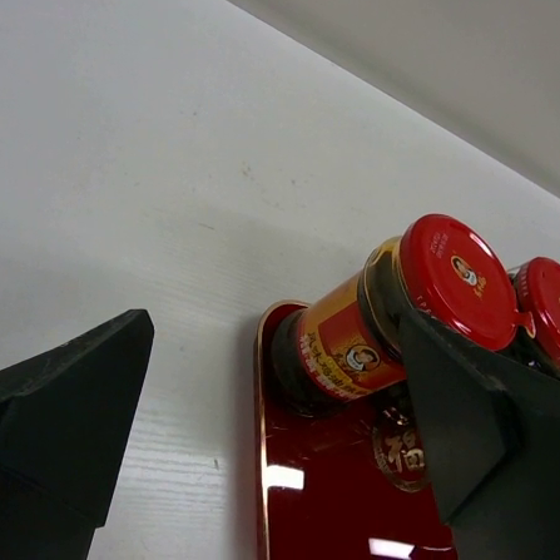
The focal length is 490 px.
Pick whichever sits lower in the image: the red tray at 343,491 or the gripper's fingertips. the red tray at 343,491
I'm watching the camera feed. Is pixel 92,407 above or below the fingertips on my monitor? below
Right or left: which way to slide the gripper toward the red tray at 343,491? right
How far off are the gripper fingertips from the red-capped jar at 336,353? 9.7 cm
